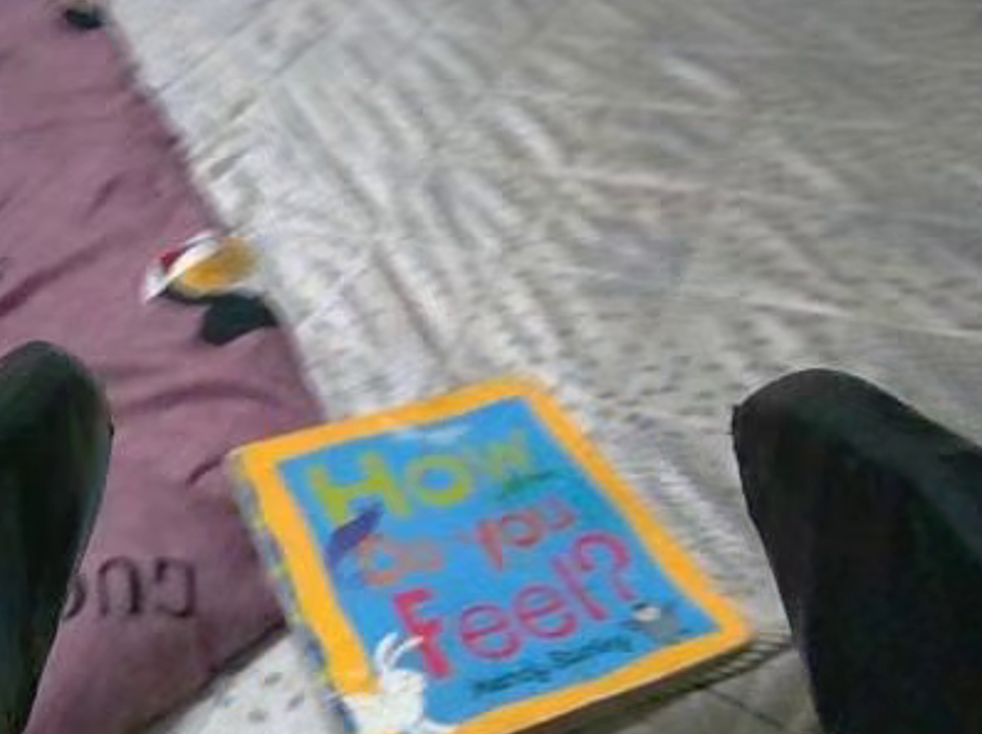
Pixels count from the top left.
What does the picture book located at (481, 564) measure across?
roughly 16.7 centimetres
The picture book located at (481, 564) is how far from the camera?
roughly 42.9 centimetres
